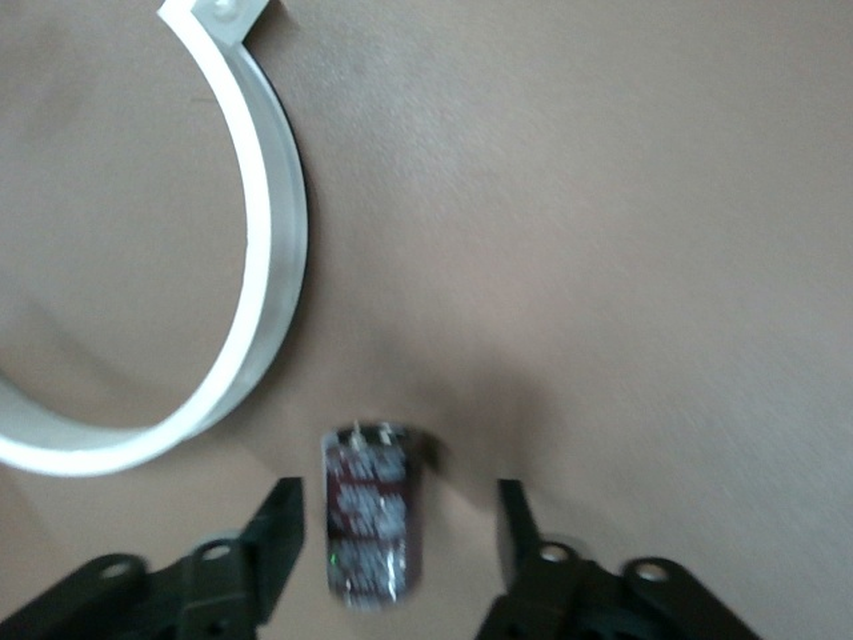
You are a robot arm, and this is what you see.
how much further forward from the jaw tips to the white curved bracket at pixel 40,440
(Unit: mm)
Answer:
16 mm
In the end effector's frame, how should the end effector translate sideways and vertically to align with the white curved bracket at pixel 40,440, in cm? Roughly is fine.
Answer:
left: 13 cm, then up: 2 cm
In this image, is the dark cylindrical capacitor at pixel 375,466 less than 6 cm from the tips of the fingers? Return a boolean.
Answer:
true
